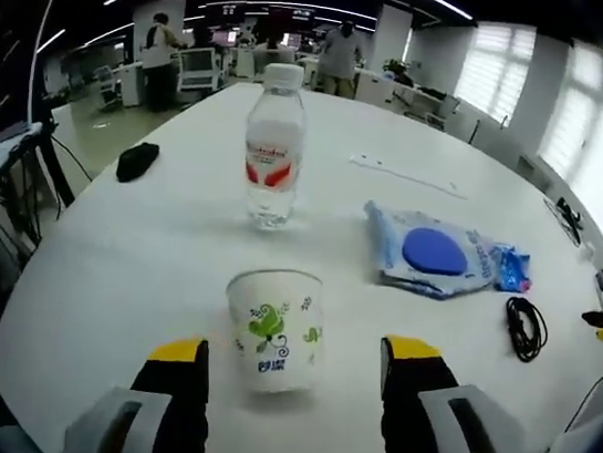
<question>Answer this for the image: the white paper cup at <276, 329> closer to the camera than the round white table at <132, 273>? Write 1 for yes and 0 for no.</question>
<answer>1</answer>
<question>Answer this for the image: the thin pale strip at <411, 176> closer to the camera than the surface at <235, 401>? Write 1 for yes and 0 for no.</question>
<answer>0</answer>
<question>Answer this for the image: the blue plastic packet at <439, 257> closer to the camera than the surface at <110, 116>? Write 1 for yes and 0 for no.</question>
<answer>1</answer>
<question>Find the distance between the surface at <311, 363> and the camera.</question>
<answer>~12.9 cm</answer>
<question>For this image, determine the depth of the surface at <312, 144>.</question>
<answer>~45.7 cm</answer>
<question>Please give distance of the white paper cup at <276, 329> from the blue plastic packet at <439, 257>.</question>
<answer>~24.2 cm</answer>
